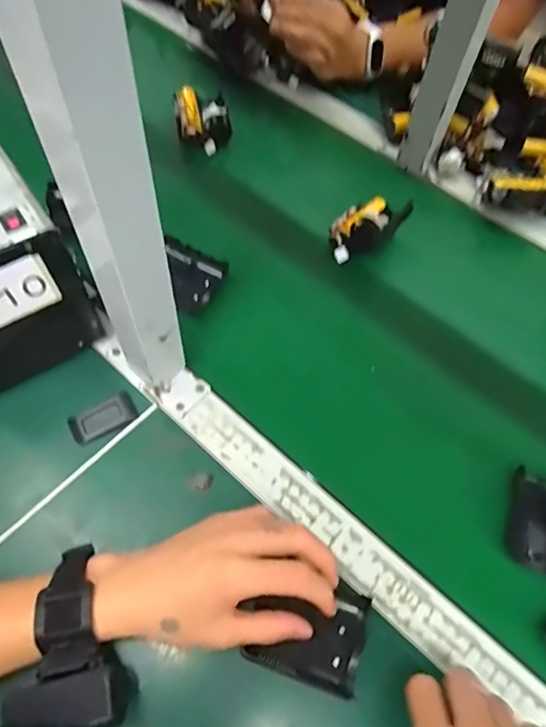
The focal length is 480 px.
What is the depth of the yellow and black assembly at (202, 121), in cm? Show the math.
Opposite edges: (183, 86), (212, 156)
True size ≈ 9.7 cm
Size in the image = √((212 − 183)² + (156 − 86)²) = 76 px
Depth = focal length × true size / size in the image = 480 × 9.7 / 76 = 61.3 cm
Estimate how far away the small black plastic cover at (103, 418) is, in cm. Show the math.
Opposite edges: (72, 435), (134, 404)
True size ≈ 6.1 cm
Size in the image = √((134 − 72)² + (435 − 404)²) = 69 px
Depth = focal length × true size / size in the image = 480 × 6.1 / 69 = 42.4 cm
